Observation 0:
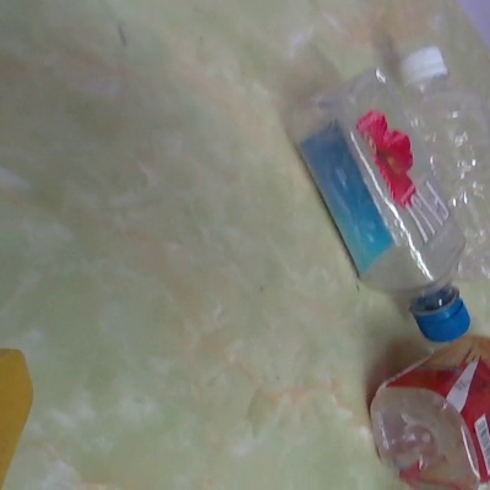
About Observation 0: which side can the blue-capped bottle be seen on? right
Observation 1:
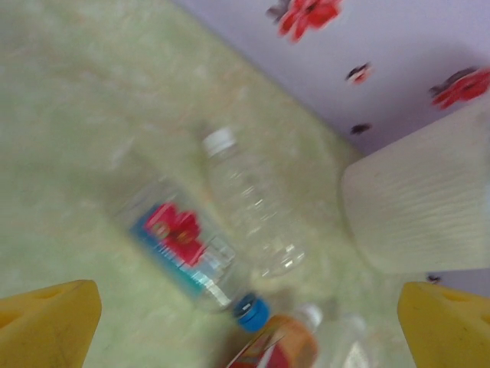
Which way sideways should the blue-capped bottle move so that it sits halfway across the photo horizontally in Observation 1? right
